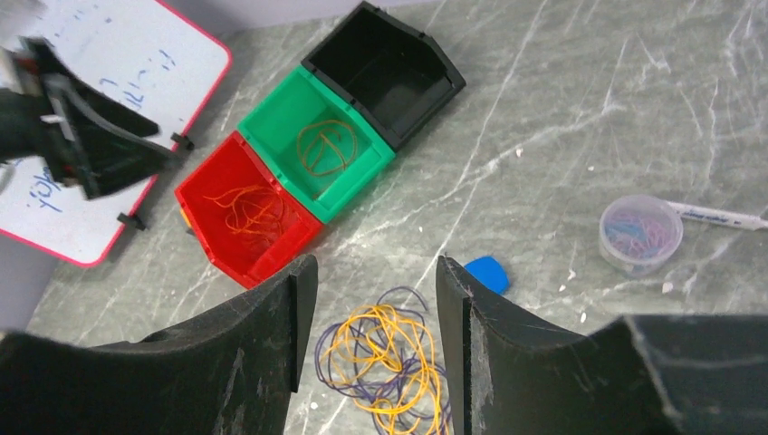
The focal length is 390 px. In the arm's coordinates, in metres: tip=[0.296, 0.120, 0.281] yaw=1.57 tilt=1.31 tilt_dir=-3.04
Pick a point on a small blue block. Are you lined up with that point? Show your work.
Small blue block: at (484, 267)
Going straight down, the gripper lands at: (488, 341)
Offset right in the image ≈ 0.005 m
Offset up in the image ≈ 0.068 m
Image right, in the arm's axes = (cos(yaw), sin(yaw)) = (cos(1.57), sin(1.57)) = (0.001, 1.000)
Image up, in the arm's axes = (-sin(yaw), cos(yaw)) = (-1.000, 0.001)
Move = offset right · image right + offset up · image up = 0.005 · (0.001, 1.000) + 0.068 · (-1.000, 0.001) = (-0.068, 0.005) m
Target = tip + move = (0.296, 0.120) + (-0.068, 0.005) = (0.228, 0.125) m
Length of the move = √((-0.068)² + 0.005²) = 0.068 m
Lined up (within 0.02 m)? 0.068 ≥ 0.02, so no
